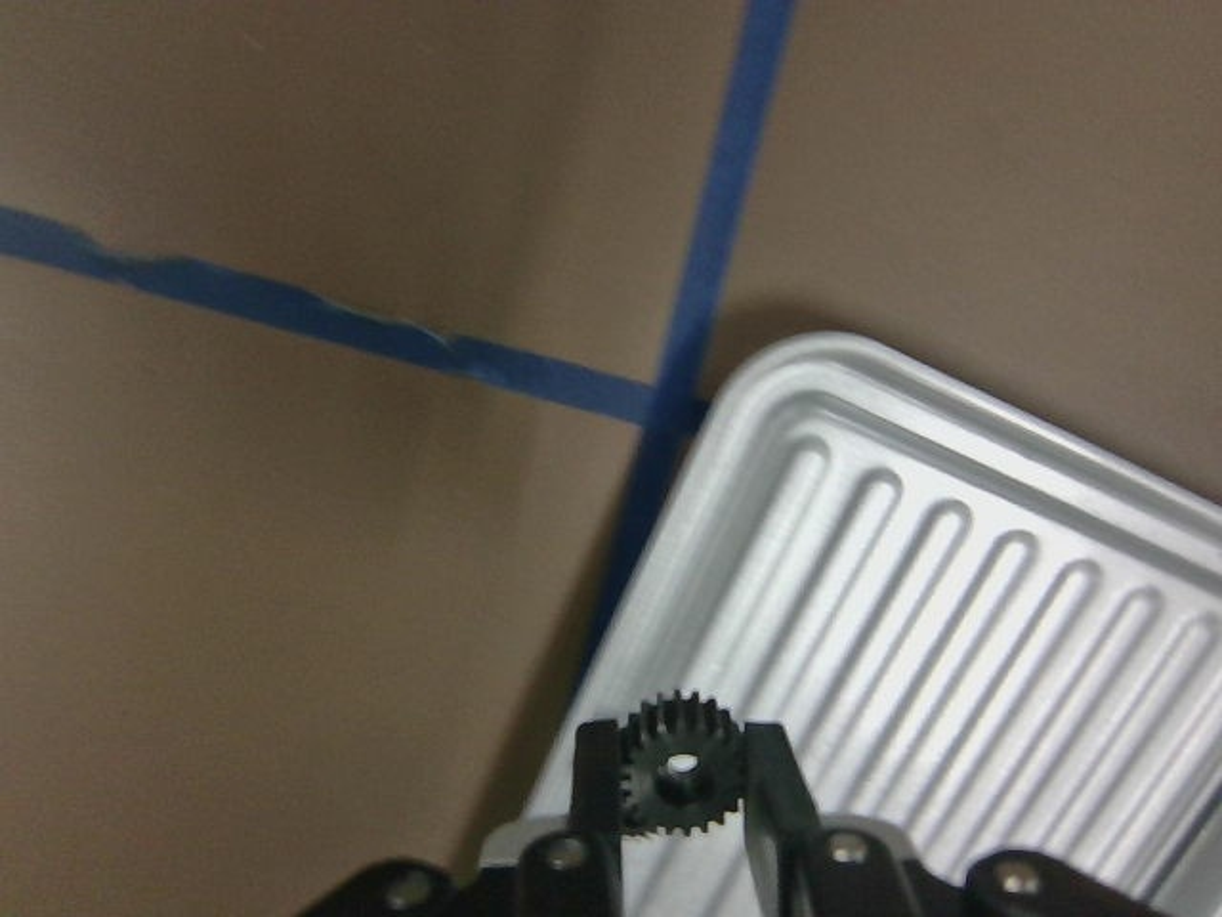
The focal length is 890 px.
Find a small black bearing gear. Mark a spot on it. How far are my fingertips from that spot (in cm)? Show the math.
Where the fingertips would meet: at (680, 778), depth ≈ 16.0 cm
Small black bearing gear: at (680, 746), depth ≈ 14.5 cm
Ahead = object depth - fingertip depth = 14.5 - 16.0 = -1.5 cm
Right of the fingertips ≈ -0.1 cm
Down from the fingertips ≈ -1.1 cm
Distance = √(ahead² + right² + down²) = √((-1.5)² + (-0.1)² + (-1.1)²) = 1.9 cm
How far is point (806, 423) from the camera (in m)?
0.216
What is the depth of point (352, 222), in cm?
19.9
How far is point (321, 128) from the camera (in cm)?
19.3
